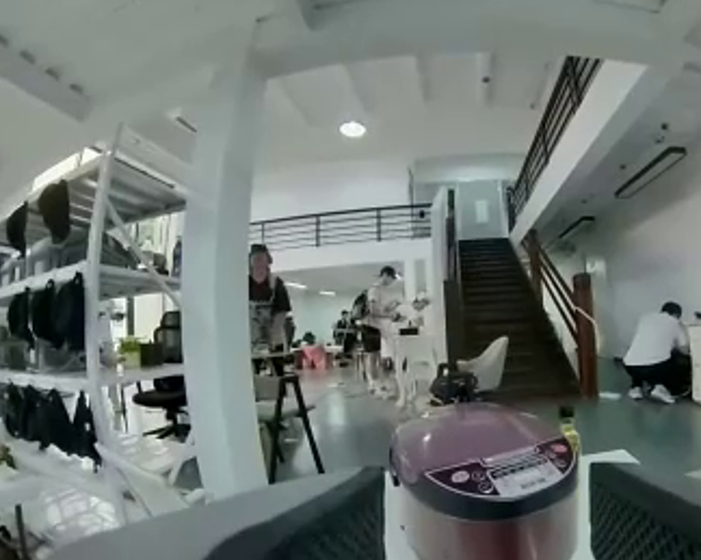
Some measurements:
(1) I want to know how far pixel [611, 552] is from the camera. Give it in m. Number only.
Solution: 0.05
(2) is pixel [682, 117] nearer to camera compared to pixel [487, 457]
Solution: no
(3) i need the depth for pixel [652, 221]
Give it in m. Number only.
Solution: 2.70
